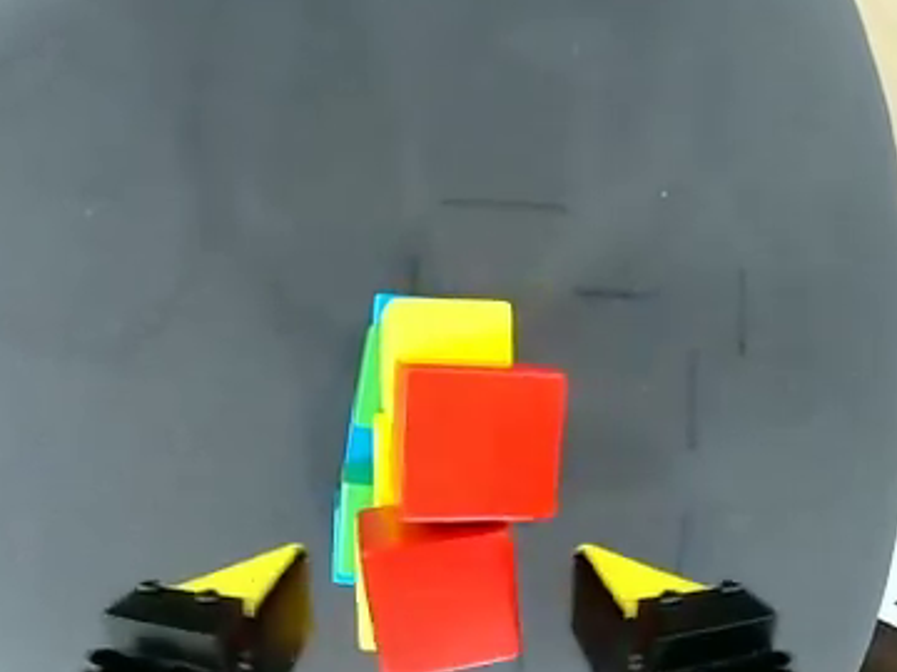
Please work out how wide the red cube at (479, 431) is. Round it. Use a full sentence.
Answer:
The real width of the red cube at (479, 431) is roughly 0.03 m.
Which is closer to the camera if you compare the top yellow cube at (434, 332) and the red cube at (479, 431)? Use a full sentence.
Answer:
When the top yellow cube at (434, 332) and the red cube at (479, 431) are compared by distance to the camera, the closer is the red cube.
